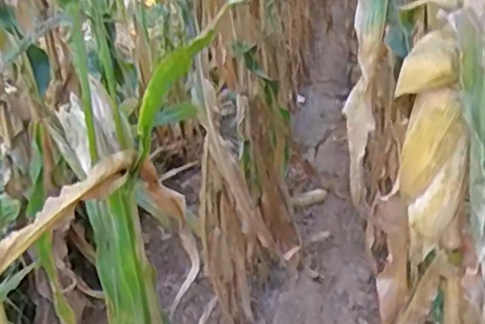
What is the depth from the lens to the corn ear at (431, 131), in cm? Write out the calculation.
Edge pixels: (425, 34), (436, 247)
Physical span across the line of sight ≈ 28.9 cm
Span in pixels = √((436 - 425)² + (247 - 34)²) = 213 px
Focal length ≈ 620 px
Depth = focal length × physical span / span in pixels = 620 × 28.9 / 213 = 84.1 cm
